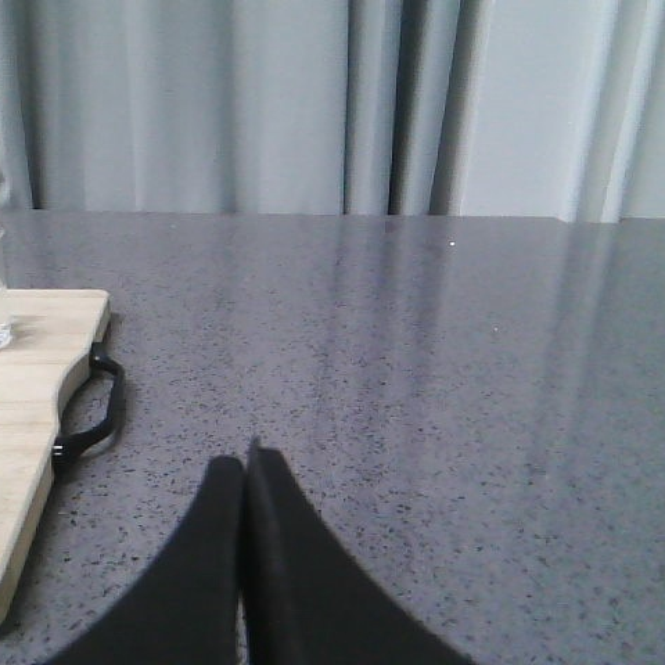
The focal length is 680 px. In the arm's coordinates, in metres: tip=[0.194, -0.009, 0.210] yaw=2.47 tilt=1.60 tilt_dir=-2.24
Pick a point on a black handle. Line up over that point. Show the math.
Black handle: pixel (92, 410)
Spot straight below the gripper: below the image
Gap right in the image ≈ -0.081 m
Gap up in the image ≈ 0.211 m
Image right, in the arm's axes = (cos(yaw), sin(yaw)) = (cos(2.47), sin(2.47)) = (-0.783, 0.622)
Image up, in the arm's axes = (-sin(yaw), cos(yaw)) = (-0.622, -0.783)
Move = gap right · image right + gap up · image up = -0.081 · (-0.783, 0.622) + 0.211 · (-0.622, -0.783) = (-0.068, -0.216) m
New position = tip + move = (0.194, -0.009) + (-0.068, -0.216) = (0.126, -0.225) m
Distance to move = √((-0.068)² + (-0.216)²) = 0.226 m
Lined up before the move (within 0.02 m)? 0.226 ≥ 0.02, so no
